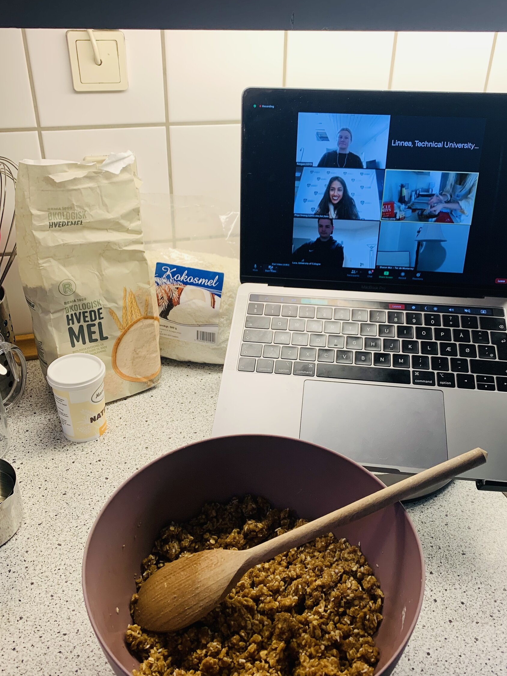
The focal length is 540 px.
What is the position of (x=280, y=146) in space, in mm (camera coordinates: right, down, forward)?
(36, -254, 715)

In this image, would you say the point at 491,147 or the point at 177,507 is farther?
the point at 491,147

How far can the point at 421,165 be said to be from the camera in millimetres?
713

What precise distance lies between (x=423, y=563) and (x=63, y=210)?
0.59 m

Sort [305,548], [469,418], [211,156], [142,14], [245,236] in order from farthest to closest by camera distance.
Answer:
[211,156]
[245,236]
[469,418]
[305,548]
[142,14]

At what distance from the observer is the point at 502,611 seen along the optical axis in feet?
1.71

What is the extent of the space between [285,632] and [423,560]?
130 millimetres

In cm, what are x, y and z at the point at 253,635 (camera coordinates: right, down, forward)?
(0, 25, 45)

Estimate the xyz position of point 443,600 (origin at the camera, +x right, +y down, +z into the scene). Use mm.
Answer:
(189, 260, 532)

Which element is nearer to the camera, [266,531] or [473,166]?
[266,531]

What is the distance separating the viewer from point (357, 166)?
2.37 ft

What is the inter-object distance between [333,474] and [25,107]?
2.31 feet

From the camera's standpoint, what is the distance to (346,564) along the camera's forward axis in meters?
0.49

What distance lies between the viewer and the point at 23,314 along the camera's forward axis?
3.11 feet

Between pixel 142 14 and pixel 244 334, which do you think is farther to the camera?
pixel 244 334

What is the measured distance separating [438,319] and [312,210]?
231mm

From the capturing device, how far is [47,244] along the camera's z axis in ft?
2.32

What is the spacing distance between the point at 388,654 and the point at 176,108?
816 mm

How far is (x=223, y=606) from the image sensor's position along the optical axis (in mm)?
471

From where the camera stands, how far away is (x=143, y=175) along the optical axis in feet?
3.05

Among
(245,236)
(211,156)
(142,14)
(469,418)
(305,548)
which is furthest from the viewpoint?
(211,156)

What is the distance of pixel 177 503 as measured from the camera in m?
0.54

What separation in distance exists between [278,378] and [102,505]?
26 centimetres
